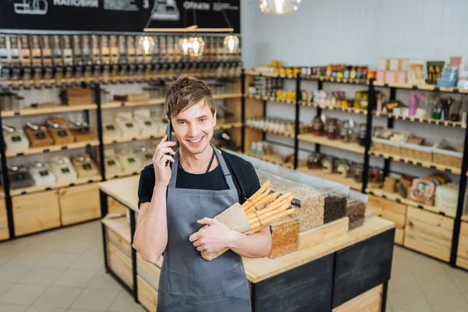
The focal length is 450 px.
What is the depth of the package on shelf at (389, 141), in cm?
483.6
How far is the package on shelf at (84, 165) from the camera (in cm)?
546.1
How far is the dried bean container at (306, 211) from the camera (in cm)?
284.6
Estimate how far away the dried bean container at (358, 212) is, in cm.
312.1
